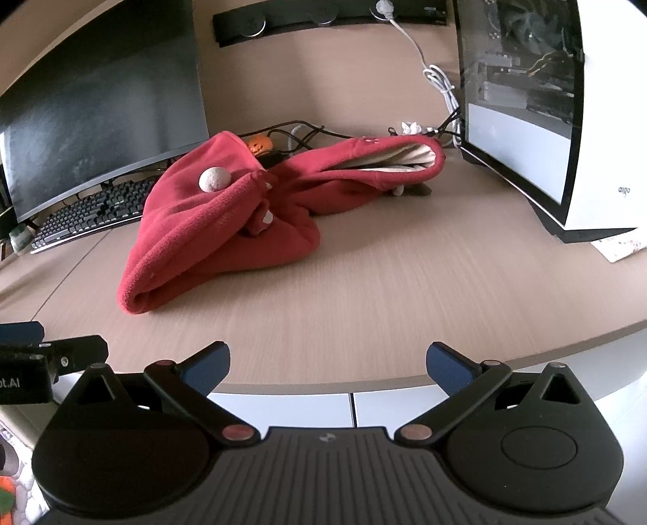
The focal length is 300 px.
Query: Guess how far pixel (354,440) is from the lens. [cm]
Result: 5.4 cm
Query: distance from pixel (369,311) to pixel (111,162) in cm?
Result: 61.2 cm
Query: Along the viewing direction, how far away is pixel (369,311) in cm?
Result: 24.2 cm
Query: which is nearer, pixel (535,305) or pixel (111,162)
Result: pixel (535,305)
